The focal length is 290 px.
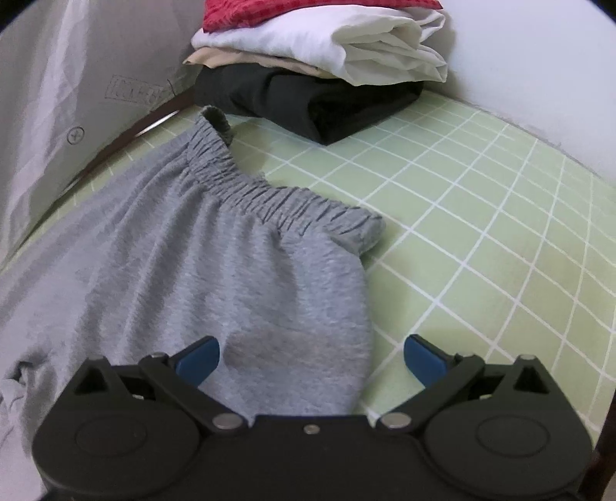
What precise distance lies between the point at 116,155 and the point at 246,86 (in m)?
0.283

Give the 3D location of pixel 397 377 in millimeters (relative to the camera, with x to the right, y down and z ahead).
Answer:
(43, 57, 138)

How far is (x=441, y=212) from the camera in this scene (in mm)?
202

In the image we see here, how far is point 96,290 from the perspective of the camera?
0.173m

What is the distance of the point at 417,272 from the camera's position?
0.570 ft

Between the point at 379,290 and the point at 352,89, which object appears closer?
the point at 379,290

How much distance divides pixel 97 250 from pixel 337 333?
0.235 metres

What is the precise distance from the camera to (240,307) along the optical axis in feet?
0.499

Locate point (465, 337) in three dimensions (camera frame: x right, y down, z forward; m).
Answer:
(0.086, 0.040, 0.144)

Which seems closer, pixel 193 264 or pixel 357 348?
pixel 357 348

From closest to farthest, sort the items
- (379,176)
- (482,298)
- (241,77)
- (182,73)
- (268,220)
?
(482,298), (268,220), (379,176), (241,77), (182,73)

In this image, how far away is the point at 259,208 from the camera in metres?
0.199

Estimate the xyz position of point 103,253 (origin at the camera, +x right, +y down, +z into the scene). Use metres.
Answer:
(-0.190, -0.012, 0.207)

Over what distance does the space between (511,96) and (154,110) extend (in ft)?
1.777

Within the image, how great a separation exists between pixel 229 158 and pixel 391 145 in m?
0.158

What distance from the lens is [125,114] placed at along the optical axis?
32.3cm

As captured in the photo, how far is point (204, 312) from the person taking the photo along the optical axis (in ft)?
0.521

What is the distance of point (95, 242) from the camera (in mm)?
228

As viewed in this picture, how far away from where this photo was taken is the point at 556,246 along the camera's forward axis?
0.554 feet

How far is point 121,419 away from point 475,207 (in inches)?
9.72

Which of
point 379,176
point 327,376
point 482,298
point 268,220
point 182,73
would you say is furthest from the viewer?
point 182,73

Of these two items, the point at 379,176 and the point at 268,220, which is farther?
the point at 379,176

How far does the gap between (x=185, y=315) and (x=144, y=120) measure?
40.8 centimetres
